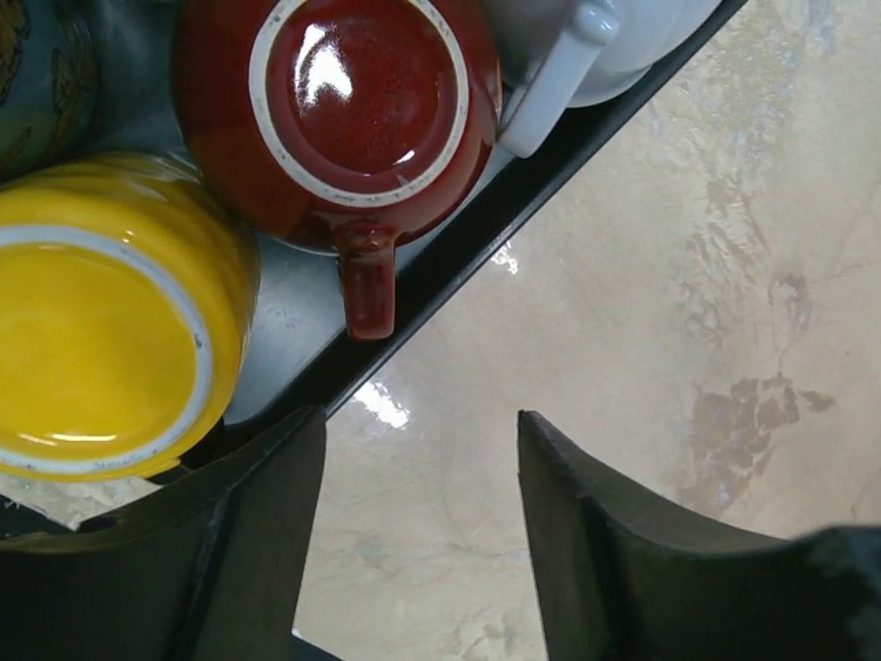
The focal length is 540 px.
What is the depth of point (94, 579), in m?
0.051
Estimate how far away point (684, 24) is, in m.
0.150
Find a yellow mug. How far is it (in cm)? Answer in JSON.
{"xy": [130, 278], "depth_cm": 13.2}
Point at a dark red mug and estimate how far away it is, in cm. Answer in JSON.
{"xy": [337, 117], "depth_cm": 13.4}
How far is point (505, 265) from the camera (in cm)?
25.4
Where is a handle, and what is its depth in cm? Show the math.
Pixel: (537, 106)
Endpoints: (540, 67), (575, 91)
Span in pixels = sqrt((575 - 540)^2 + (91 - 67)^2) = 42 px
True span ≈ 1.3 cm
Distance from the camera = focal length * true span / span in pixels = 540 * 1.3 / 42 = 16.7 cm
